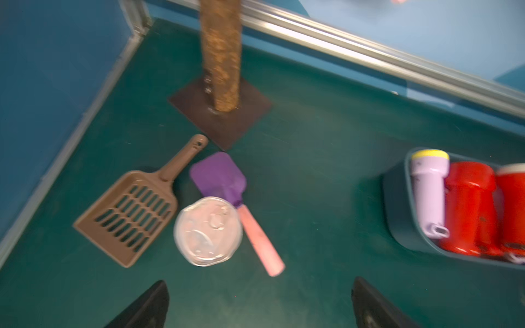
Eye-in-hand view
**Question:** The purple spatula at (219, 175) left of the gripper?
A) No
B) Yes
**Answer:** B

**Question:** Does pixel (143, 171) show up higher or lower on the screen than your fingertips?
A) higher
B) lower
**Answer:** A

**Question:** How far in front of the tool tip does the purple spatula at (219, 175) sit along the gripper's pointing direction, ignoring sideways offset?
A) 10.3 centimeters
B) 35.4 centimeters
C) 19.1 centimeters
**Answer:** C

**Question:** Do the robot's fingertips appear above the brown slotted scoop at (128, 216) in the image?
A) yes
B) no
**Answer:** B

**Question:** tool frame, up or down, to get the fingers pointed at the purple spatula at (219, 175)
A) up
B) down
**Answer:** B

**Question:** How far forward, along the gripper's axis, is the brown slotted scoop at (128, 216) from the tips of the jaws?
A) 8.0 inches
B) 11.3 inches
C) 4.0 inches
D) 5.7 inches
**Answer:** D

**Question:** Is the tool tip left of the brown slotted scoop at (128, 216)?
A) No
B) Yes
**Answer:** A

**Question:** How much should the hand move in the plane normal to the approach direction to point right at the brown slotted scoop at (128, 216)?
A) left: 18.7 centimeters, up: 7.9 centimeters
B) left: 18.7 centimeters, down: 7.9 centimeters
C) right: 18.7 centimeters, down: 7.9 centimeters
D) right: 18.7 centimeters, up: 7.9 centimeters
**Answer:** B

